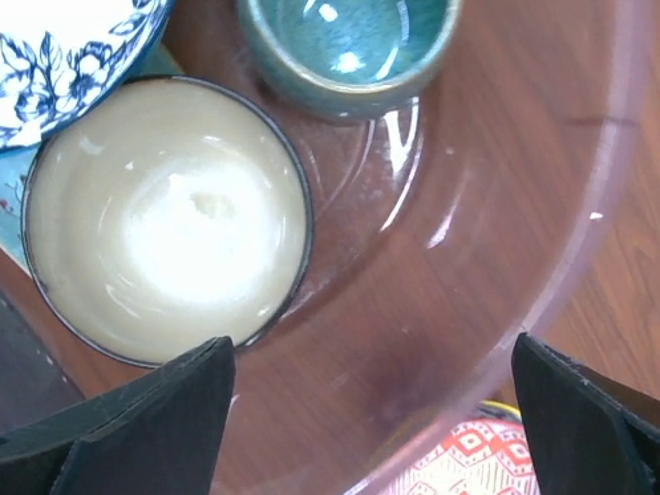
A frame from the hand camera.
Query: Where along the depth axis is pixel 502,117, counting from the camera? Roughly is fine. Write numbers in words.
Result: Thirty-three centimetres
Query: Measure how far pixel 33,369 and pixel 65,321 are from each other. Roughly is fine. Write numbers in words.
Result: Thirteen centimetres
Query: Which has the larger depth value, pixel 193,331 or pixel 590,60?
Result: Pixel 590,60
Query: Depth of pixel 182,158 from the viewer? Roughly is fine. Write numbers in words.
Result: Twenty-six centimetres
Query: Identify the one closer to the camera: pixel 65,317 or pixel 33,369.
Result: Pixel 65,317
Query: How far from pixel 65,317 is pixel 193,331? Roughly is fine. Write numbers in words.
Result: Six centimetres
